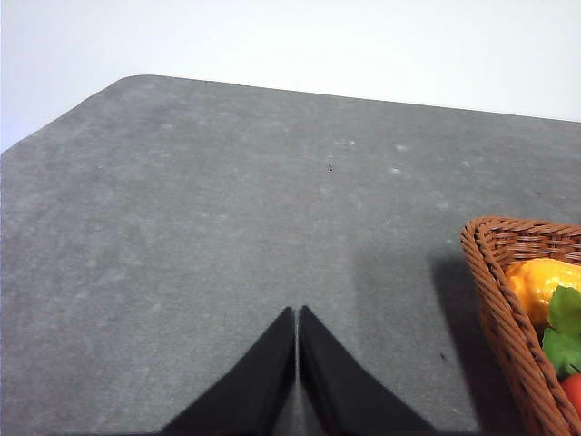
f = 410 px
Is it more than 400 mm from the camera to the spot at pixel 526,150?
yes
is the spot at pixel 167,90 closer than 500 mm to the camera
no
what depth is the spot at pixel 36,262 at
309 mm
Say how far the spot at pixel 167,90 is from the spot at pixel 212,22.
134 mm
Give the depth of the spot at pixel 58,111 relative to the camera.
774 mm
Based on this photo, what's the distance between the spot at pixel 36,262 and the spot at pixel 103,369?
121 mm
